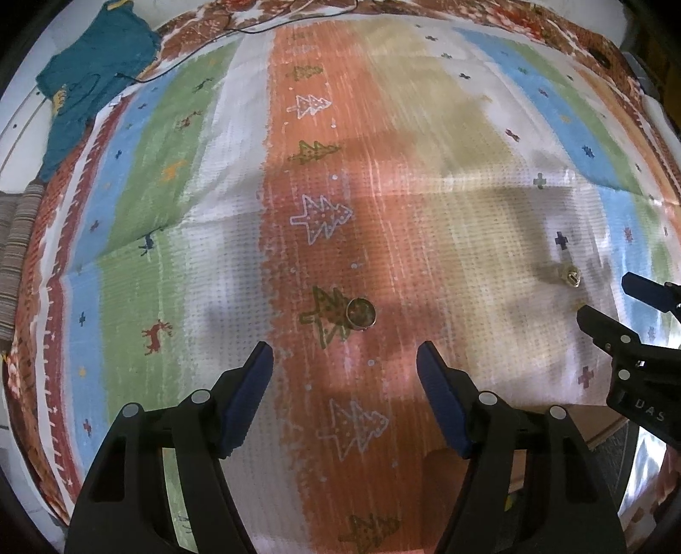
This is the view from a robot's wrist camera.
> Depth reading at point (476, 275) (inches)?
Point (476, 275) sits 6.3 inches from the camera.
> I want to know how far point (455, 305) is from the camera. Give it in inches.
Point (455, 305) is at a depth of 6.2 inches.
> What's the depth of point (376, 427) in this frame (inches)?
From the viewpoint of this photo, point (376, 427) is 5.3 inches away.
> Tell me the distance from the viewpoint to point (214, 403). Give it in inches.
The camera sees point (214, 403) at a depth of 2.9 inches.
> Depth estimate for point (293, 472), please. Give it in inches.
The distance from the camera to point (293, 472) is 4.9 inches.
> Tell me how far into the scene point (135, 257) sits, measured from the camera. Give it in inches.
Point (135, 257) lies at roughly 6.8 inches from the camera.
